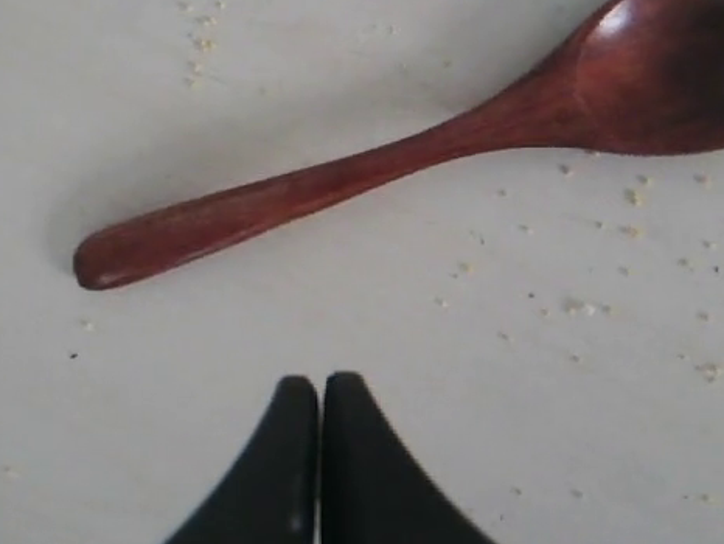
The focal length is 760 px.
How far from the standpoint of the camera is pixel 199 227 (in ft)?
0.60

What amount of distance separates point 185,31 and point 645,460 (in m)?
0.15

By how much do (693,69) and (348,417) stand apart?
11.7 cm

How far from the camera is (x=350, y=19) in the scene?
0.601 ft

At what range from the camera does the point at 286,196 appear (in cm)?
17.9

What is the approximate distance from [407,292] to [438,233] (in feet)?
0.06

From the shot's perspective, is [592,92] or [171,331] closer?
[592,92]

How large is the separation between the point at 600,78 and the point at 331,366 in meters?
0.09

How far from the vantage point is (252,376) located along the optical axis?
0.650 ft

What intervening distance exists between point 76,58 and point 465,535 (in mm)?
159

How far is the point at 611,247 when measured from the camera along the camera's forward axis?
0.19 m

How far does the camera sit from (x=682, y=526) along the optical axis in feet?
0.65

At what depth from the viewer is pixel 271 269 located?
0.635ft

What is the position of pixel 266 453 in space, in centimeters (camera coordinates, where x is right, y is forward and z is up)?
(-1.1, 9.2, -2.1)

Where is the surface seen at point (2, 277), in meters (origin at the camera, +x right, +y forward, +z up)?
(-0.094, 0.198, -0.001)

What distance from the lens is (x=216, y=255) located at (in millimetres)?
194

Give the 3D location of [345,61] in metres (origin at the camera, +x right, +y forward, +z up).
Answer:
(-0.004, 0.185, 0.051)

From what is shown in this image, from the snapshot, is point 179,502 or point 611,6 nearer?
point 611,6

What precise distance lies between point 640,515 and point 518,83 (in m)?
0.11

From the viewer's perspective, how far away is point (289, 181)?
0.588 feet

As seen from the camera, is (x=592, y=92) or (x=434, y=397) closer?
(x=592, y=92)
